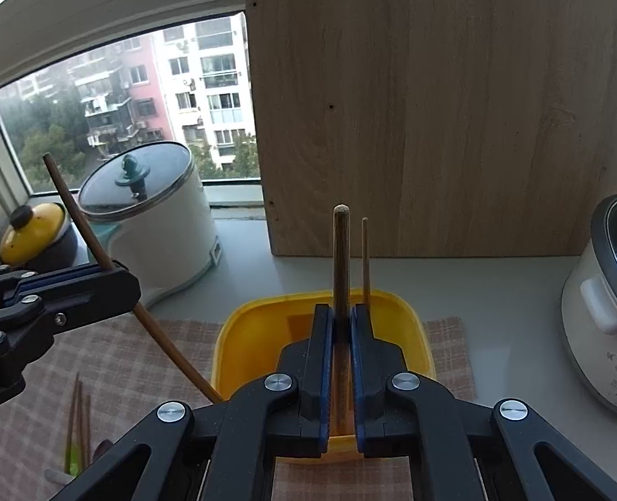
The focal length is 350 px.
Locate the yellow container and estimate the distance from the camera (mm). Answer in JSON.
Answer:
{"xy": [234, 346], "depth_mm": 251}

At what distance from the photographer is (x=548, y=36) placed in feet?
0.86

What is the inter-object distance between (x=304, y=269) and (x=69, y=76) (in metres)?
0.54

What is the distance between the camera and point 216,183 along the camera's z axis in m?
0.59

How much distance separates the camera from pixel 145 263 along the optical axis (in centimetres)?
38.9

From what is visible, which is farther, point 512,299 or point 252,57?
point 512,299

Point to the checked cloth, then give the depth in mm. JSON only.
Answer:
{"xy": [452, 357], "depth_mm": 343}

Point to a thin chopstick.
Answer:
[364,256]

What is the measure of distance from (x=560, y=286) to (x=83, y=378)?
0.65 m

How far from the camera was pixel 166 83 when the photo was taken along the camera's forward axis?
466mm

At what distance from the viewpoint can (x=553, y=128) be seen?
1.064 ft

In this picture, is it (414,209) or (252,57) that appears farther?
(414,209)

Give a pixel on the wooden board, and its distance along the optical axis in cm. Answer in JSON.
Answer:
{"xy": [449, 98], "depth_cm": 33.0}

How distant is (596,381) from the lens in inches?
9.88

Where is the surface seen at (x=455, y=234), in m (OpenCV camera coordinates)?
(0.195, -0.020, 0.434)

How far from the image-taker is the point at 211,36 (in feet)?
1.35

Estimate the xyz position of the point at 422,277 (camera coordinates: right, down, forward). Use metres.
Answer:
(0.150, 0.037, 0.440)

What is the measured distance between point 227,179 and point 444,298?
40.4 centimetres

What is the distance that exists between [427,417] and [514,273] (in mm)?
442

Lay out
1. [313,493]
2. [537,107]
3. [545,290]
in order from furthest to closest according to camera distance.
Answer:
[545,290], [537,107], [313,493]

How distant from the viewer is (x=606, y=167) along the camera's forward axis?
0.34 m
